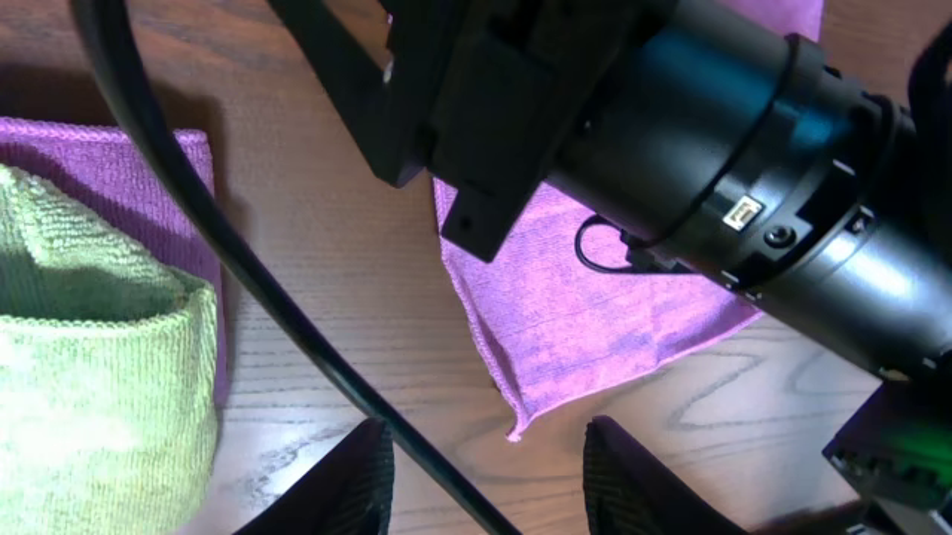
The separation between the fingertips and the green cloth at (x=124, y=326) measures 127 millimetres.
